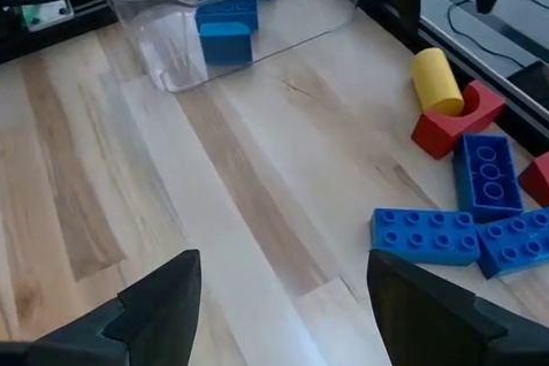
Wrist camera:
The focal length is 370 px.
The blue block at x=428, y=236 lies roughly 17 centimetres from the fingertips.
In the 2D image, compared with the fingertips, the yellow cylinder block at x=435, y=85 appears higher.
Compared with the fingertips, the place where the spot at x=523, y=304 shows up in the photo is lower.
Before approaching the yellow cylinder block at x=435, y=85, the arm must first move 14 centimetres right and 4 centimetres up.
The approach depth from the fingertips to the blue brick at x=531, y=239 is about 12 centimetres.
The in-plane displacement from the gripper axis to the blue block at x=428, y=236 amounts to 11 centimetres right and 5 centimetres down.
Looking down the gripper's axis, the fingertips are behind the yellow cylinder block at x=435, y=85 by 22 centimetres.
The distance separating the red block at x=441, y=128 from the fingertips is 23 centimetres.
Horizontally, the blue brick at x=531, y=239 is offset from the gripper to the right.
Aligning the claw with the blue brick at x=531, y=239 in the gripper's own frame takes 17 centimetres right and 5 centimetres down.
